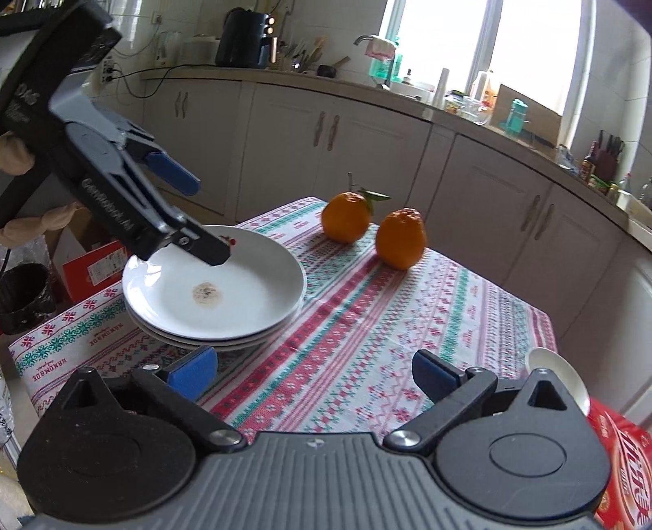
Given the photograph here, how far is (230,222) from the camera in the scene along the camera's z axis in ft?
4.913

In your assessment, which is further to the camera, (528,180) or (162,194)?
(162,194)

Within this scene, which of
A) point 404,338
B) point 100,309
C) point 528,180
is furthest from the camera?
point 528,180

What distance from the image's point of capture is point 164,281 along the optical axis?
0.987 feet

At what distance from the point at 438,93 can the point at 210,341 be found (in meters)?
1.465

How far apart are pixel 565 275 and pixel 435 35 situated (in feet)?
4.389

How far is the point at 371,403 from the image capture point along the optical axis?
0.259 m

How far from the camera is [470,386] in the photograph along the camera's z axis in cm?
7.9

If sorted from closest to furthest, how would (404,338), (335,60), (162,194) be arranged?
(404,338) < (335,60) < (162,194)

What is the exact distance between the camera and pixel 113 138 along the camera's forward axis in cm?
14.4

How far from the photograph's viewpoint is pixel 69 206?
14.5 cm

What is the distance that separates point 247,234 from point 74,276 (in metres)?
0.618

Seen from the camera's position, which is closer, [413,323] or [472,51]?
[413,323]

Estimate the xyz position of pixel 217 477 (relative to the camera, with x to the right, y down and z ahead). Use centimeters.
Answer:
(-1.8, 3.6, 4.5)

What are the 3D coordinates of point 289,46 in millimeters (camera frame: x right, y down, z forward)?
(-150, -1321, 1343)

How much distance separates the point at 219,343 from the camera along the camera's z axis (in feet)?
0.738

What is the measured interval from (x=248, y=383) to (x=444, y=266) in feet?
1.356

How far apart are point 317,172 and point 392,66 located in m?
0.675

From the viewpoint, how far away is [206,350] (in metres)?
0.119

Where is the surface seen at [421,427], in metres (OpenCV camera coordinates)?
(0.024, 0.034, 0.061)

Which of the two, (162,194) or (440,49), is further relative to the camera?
(162,194)

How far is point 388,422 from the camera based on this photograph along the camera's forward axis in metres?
0.244

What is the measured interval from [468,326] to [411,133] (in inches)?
31.57
